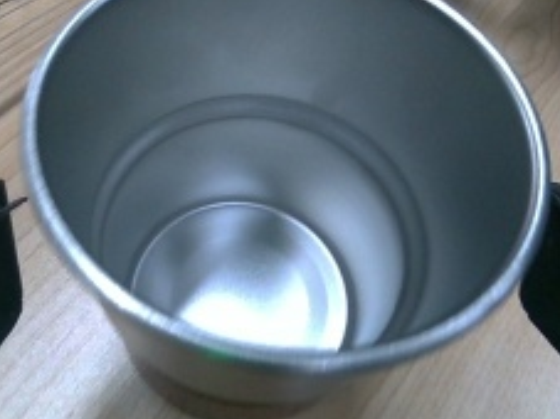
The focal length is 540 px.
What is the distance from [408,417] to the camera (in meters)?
0.143

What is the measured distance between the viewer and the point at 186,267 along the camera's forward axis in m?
0.132

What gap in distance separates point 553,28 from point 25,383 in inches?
9.42

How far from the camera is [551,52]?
0.226 metres

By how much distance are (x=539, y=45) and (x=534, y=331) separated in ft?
0.413

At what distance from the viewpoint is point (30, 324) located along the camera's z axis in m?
0.139

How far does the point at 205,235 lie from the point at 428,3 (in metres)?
0.075

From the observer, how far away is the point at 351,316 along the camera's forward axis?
0.128 m

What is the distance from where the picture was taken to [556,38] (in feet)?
0.757

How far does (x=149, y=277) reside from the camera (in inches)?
5.03

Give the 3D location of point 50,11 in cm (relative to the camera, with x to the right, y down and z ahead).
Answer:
(-8.8, -7.6, 19.7)

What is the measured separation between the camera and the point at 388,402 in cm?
14.4

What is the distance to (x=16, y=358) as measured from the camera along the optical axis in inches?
5.26

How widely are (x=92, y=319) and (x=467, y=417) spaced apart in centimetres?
10.4

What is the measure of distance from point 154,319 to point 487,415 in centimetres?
12.3

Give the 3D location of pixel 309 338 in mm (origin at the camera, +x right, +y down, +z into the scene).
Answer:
(7, 31, 128)

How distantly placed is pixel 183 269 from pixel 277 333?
0.028 meters

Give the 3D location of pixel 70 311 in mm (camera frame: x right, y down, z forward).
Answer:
(-58, 28, 142)
